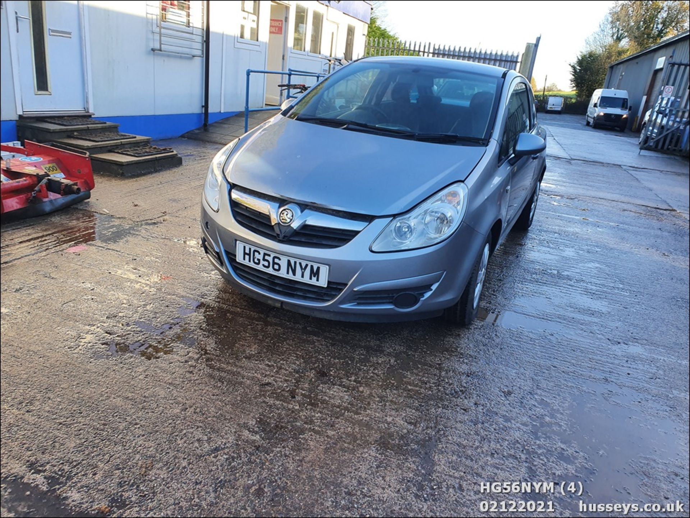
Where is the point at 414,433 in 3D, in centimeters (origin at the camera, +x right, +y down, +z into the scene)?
(30, 77, 220)

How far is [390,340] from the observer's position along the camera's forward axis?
2926 mm

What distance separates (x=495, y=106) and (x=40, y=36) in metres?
2.69

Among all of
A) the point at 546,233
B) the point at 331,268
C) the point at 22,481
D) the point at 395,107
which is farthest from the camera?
the point at 546,233

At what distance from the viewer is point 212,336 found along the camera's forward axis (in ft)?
8.99

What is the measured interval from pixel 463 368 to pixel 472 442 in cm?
59

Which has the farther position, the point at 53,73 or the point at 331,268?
the point at 53,73

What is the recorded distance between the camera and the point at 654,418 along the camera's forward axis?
7.77 feet

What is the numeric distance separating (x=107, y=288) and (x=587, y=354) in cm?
292

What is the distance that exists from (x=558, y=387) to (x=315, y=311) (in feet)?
4.41

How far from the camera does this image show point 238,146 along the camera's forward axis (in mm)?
3014

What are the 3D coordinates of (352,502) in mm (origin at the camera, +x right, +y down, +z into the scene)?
(27, 888, 1818)

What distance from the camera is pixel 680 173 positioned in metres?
1.35

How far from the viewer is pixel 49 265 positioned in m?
3.16

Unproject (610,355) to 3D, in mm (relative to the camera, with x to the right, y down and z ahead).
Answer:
(1592, 580, 2992)

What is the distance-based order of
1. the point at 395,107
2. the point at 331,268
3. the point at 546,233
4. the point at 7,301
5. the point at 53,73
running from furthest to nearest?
1. the point at 546,233
2. the point at 53,73
3. the point at 395,107
4. the point at 331,268
5. the point at 7,301

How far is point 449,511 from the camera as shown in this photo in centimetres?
183

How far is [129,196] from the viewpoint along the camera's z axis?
4.96 meters

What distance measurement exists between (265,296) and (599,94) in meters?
29.2

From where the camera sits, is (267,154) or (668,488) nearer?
(668,488)

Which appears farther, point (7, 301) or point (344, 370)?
point (344, 370)

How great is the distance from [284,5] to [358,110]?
31.6ft

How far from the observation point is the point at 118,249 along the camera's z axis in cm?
363
